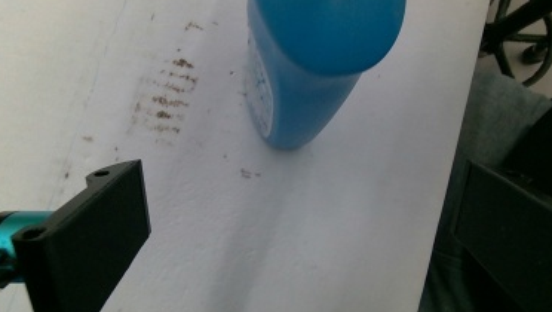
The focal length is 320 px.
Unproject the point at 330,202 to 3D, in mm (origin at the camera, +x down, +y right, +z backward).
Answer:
(38, 44, -260)

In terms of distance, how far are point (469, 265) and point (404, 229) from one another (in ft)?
0.449

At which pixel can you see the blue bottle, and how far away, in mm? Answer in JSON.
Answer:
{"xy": [313, 60], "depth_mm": 108}

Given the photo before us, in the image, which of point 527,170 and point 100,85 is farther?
point 527,170

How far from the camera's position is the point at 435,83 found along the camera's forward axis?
0.282 metres

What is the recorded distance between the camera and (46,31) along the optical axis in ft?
0.841

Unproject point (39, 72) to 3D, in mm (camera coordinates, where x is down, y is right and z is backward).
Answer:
(-66, -187, -252)

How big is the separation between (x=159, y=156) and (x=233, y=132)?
0.061 m

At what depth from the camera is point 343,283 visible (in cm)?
25.3

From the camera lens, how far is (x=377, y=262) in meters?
0.258

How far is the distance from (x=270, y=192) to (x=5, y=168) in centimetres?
20.3

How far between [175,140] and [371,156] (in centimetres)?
16.0

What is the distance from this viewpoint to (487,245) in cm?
8.7

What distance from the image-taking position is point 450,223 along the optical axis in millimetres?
358

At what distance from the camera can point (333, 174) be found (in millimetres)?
264

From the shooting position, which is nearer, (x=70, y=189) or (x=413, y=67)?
(x=70, y=189)

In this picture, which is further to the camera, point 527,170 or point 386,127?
point 527,170

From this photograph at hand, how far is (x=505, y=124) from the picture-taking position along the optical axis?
0.359 m
